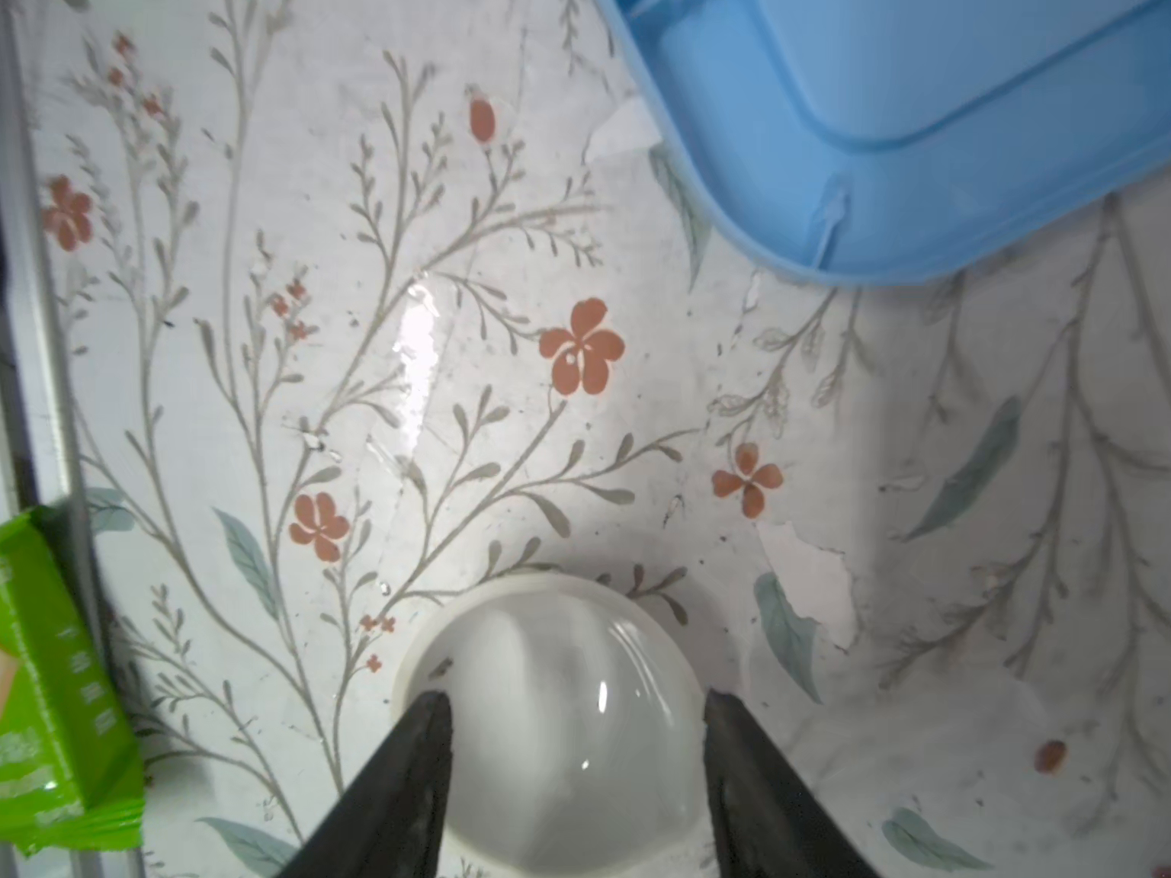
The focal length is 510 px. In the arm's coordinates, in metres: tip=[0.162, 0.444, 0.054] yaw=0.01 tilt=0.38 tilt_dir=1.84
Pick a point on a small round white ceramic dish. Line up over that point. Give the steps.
Small round white ceramic dish: pixel (569, 684)
Going straight down, the gripper lands at: (580, 665)
Gap right in the picture: about -0.002 m
Gap up in the picture: about -0.005 m
Picture right, in the arm's axes = (cos(yaw), sin(yaw)) = (cos(0.01), sin(0.01)) = (1.000, 0.010)
Picture up, in the arm's axes = (-sin(yaw), cos(yaw)) = (-0.010, 1.000)
Move = gap right * picture right + gap up * picture up = -0.002 * (1.000, 0.010) + (-0.005) * (-0.010, 1.000) = (-0.002, -0.005) m
New position = tip + move = (0.162, 0.444) + (-0.002, -0.005) = (0.160, 0.439) m
Distance to move = sqrt((-0.002)^2 + (-0.005)^2) = 0.005 m
Lined up already (within 0.02 m)? 0.005 < 0.02, so yes
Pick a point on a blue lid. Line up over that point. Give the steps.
Blue lid: pixel (890, 128)
Going straight down, the gripper lands at: (580, 665)
Gap right in the picture: about 0.060 m
Gap up in the picture: about 0.102 m
Picture right, in the arm's axes = (cos(yaw), sin(yaw)) = (cos(0.01), sin(0.01)) = (1.000, 0.010)
Picture up, in the arm's axes = (-sin(yaw), cos(yaw)) = (-0.010, 1.000)
Move = gap right * picture right + gap up * picture up = 0.060 * (1.000, 0.010) + 0.102 * (-0.010, 1.000) = (0.059, 0.103) m
New position = tip + move = (0.162, 0.444) + (0.059, 0.103) = (0.221, 0.547) m
Distance to move = sqrt(0.059^2 + 0.103^2) = 0.119 m
Lined up already (within 0.02 m)? 0.119 >= 0.02, so no
